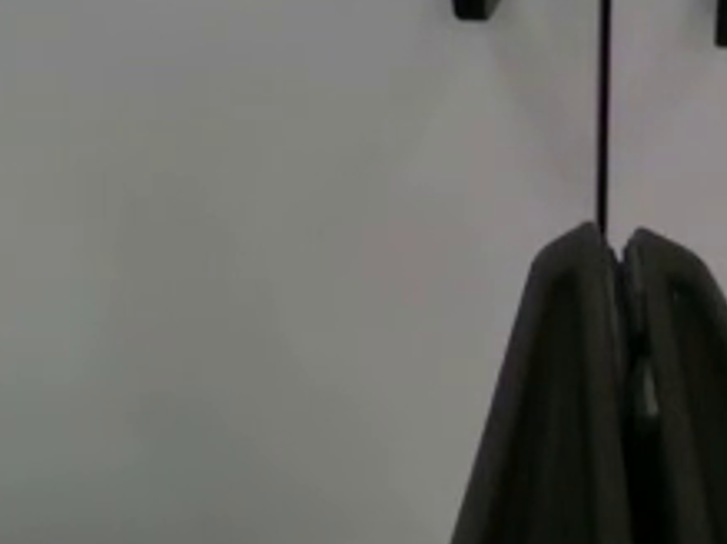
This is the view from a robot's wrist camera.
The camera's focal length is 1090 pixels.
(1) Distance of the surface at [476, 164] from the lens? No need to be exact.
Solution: 36 cm
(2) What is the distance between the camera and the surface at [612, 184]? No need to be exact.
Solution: 35 cm
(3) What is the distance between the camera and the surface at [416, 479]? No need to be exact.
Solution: 48 cm
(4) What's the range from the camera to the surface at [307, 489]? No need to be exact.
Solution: 51 cm
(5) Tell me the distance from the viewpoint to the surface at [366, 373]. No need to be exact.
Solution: 45 cm
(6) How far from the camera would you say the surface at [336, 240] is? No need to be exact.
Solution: 41 cm
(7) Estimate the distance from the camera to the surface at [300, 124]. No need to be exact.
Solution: 38 cm
